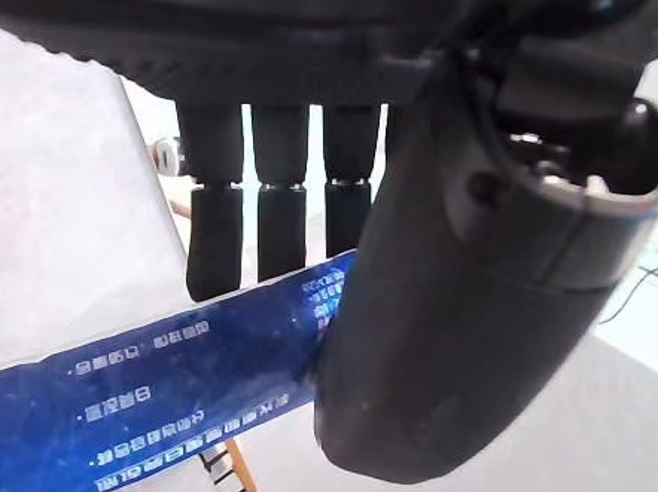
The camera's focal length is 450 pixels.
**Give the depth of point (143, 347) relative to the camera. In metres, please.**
0.100 m

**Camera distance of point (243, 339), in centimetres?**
10.8 cm

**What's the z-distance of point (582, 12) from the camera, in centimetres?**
4.4 cm

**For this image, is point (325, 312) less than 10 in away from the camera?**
Yes

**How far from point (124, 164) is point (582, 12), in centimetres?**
50.5 cm

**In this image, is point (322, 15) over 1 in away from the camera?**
Yes

